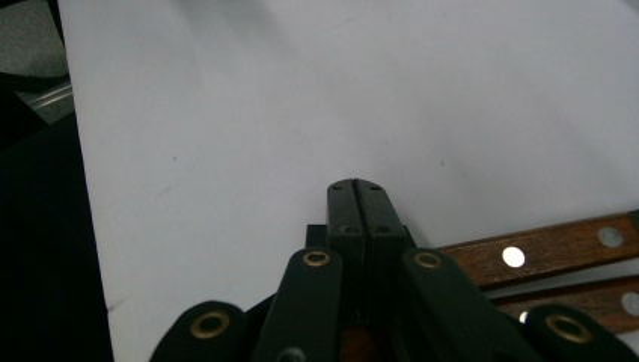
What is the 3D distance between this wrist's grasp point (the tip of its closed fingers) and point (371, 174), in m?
0.017

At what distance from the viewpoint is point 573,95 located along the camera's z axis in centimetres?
11.9

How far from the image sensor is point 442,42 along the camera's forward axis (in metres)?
0.137

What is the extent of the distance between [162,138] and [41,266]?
115mm

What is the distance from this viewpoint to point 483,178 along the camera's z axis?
0.370 feet

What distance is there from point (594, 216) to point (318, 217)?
8.8cm

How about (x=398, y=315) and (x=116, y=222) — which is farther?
(x=116, y=222)

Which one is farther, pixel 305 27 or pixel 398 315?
pixel 305 27

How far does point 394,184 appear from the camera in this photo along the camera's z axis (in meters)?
0.117

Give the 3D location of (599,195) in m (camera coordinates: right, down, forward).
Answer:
(0.091, 0.004, 0.105)

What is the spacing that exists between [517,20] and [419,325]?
137mm

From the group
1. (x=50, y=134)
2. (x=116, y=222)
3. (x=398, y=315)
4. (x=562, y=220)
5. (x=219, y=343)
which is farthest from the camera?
(x=50, y=134)

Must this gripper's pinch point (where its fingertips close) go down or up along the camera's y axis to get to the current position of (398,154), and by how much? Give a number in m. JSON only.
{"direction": "up", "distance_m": 0.018}

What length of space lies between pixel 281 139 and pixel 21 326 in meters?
0.168

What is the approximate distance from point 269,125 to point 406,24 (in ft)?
0.249

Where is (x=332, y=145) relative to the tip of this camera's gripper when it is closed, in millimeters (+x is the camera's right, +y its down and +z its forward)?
(-4, -22, 14)

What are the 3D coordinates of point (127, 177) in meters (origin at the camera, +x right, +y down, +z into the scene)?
(-0.079, -0.002, 0.135)

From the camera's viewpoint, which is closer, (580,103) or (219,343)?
(219,343)

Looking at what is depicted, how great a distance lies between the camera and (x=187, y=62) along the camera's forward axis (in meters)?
0.155

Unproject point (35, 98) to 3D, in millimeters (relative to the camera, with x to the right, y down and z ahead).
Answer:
(-980, -289, 1123)

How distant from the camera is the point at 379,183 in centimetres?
11.8

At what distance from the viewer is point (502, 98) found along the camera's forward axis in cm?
12.3

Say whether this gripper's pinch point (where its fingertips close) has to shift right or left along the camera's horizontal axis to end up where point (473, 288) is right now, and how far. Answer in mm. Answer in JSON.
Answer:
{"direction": "right", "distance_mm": 20}

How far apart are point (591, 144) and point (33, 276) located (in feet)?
0.870

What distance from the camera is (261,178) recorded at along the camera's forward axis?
126 mm

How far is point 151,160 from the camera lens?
136 millimetres

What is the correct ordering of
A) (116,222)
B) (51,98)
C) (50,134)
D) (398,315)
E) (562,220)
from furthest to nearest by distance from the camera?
(51,98) → (50,134) → (116,222) → (562,220) → (398,315)
